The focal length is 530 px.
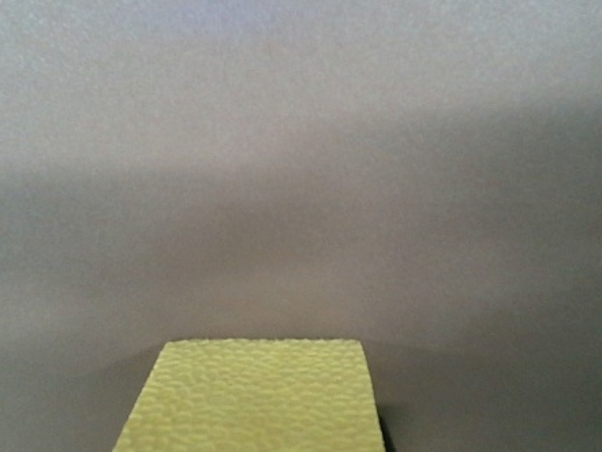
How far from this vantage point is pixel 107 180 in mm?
141

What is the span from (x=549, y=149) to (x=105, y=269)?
0.409ft

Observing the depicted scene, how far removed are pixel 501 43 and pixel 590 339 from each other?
0.295ft

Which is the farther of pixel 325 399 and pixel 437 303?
pixel 437 303

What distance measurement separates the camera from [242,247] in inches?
5.78

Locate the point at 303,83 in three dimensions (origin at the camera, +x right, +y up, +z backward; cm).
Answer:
(0.1, 3.5, -13.5)

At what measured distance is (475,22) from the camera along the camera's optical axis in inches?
5.19

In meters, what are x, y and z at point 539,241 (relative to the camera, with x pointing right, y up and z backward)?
(0.066, -0.004, -0.147)

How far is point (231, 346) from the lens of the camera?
0.491 ft

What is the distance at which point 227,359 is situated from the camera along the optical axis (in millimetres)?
142

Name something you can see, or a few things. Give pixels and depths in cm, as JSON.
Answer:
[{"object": "yellow foam cube", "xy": [249, 415], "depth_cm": 11.7}]

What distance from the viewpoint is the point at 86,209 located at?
5.63 inches

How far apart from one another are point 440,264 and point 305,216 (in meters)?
0.041

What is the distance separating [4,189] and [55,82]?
32mm

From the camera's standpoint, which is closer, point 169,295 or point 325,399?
point 325,399

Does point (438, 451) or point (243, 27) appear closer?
point (243, 27)

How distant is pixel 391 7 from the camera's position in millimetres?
131

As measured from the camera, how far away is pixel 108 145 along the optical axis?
13.8cm
